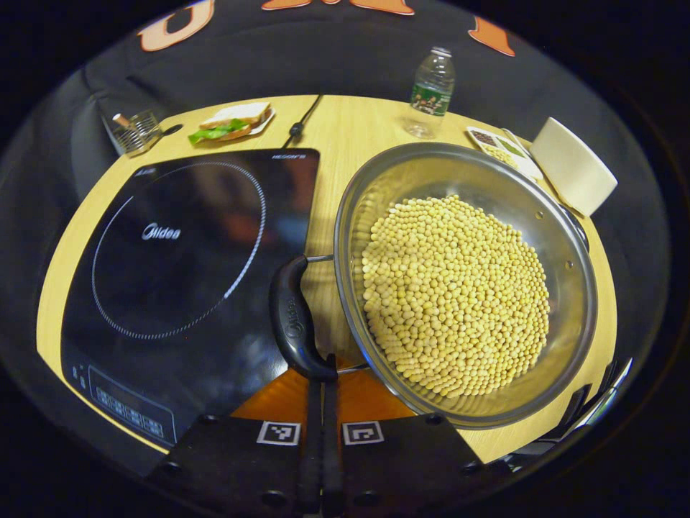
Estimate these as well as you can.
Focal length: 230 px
Estimate the distance between the camera and the surface at <220, 262>. Measure in centimeters. Just the number. 14.5
Checking: how far is the surface at <236, 248> from my camera right now? Measure in centimeters. Just the number. 15.2
Find the distance between the sandwich at <233, 122> and the camera. Measure in centimeters. Just the number. 25.2
Please tell me the depth of the induction cooktop at <183, 266> as seen from the camera. Measure in centimeters. Just the number. 14.0
Pick the nearer of the surface at <332, 293> and the surface at <188, 301>. surface at <188, 301>
Straight-line distance, the induction cooktop at <183, 266> to the sandwich at <233, 122>? Measure in centimeters. Just the number. 26.3
